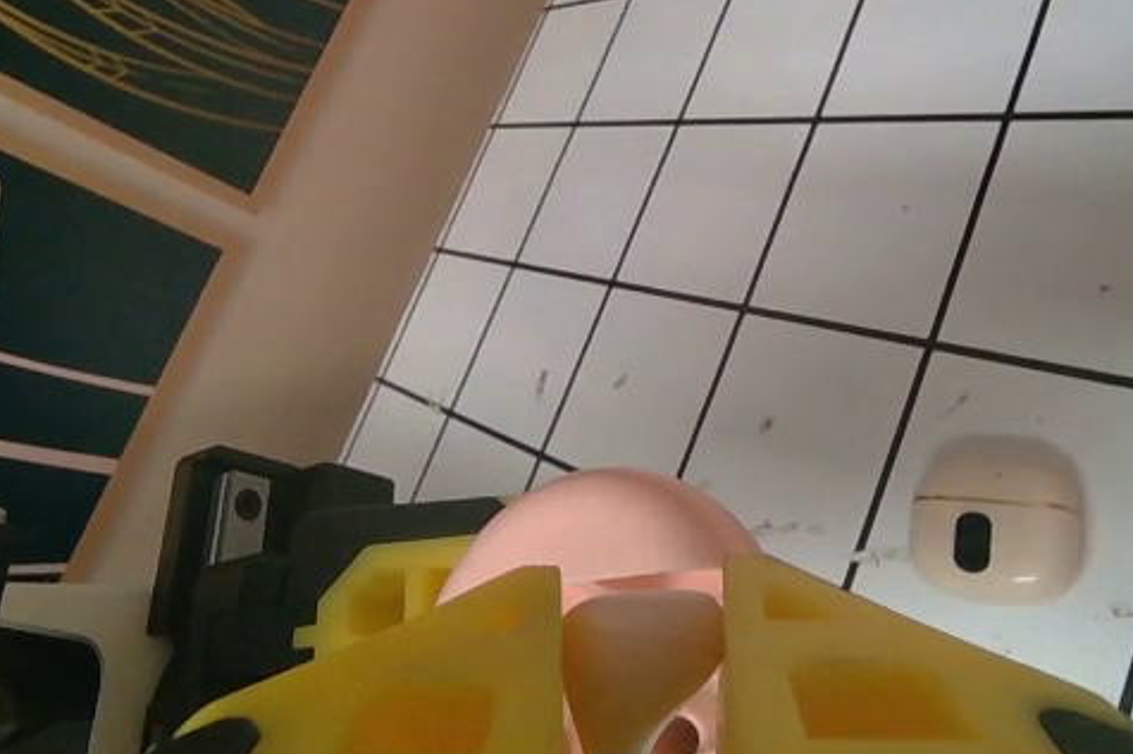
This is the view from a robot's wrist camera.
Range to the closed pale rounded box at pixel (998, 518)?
Roughly 29.4 centimetres
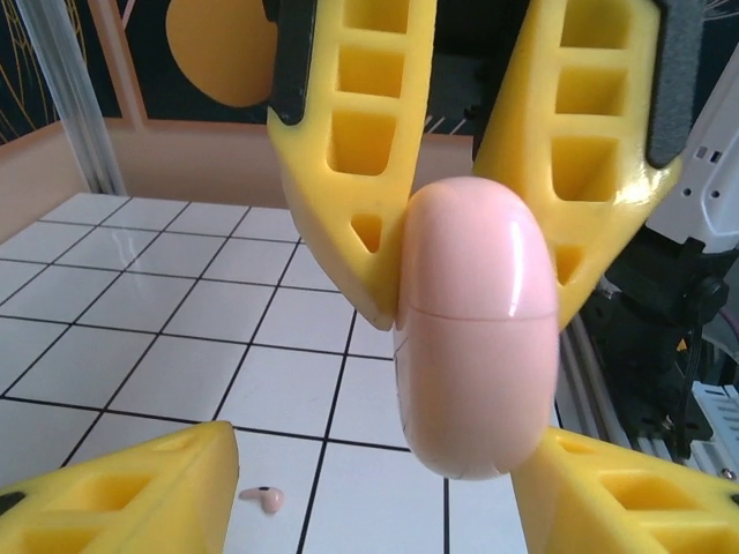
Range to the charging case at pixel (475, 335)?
Roughly 5.7 centimetres
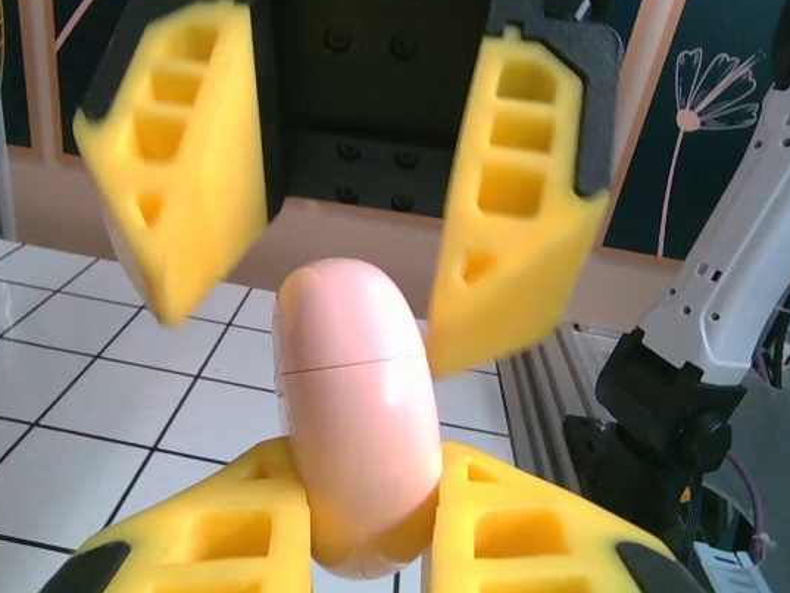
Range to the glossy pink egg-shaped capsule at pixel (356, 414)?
Roughly 7.2 centimetres
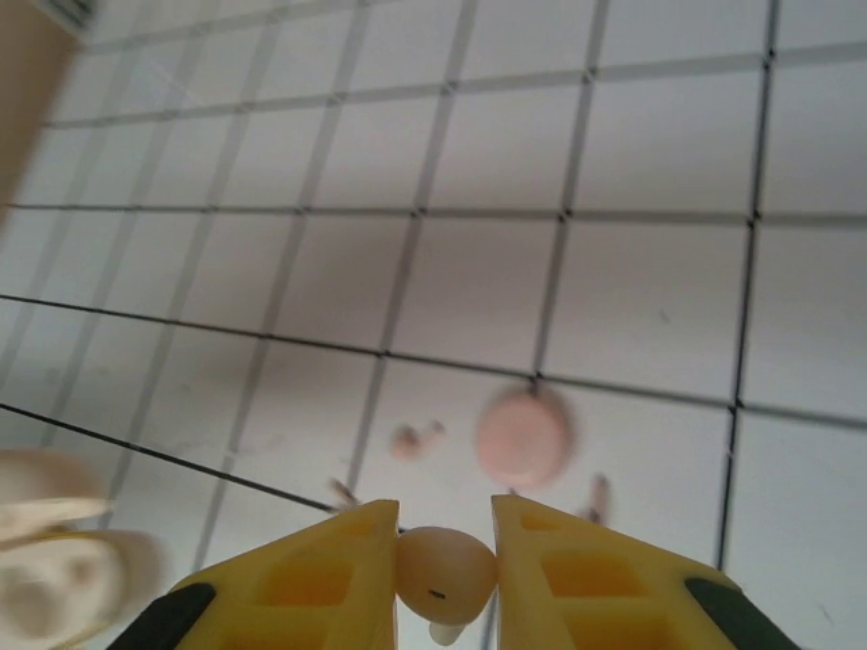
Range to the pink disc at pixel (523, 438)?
Roughly 27.5 centimetres
